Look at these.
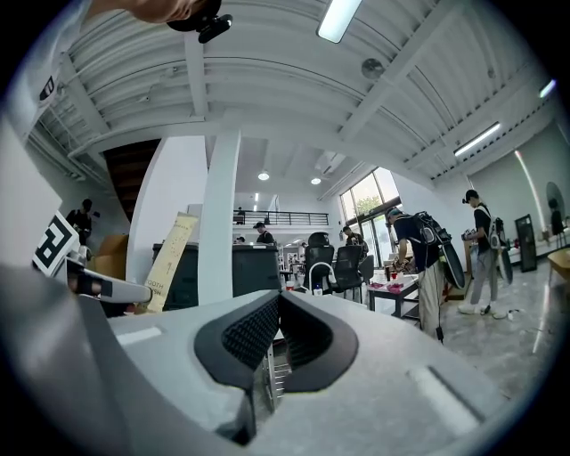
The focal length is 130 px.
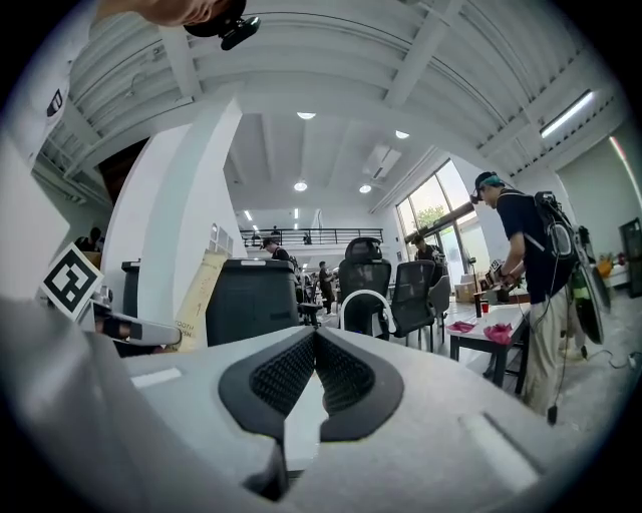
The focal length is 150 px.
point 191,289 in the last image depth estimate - 211 mm
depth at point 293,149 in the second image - 4322 mm
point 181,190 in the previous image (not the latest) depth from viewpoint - 1935 mm
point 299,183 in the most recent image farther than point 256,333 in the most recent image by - 4632 mm
